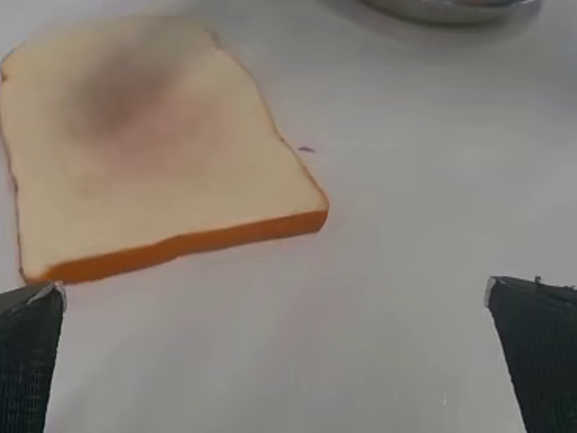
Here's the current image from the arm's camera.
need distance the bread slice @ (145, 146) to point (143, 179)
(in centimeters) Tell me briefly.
Looks like 1.7 cm.
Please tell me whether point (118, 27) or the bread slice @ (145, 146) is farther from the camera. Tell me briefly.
Probably point (118, 27).
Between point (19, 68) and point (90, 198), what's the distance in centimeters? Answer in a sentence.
I'd say 7.9 cm.
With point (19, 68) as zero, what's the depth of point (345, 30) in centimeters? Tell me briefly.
7.4 cm more distance.
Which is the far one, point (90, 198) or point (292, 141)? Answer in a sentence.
It's point (292, 141).
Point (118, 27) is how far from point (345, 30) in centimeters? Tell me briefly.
Around 11.4 cm.
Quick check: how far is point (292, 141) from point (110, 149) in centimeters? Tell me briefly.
Roughly 7.5 cm in a straight line.
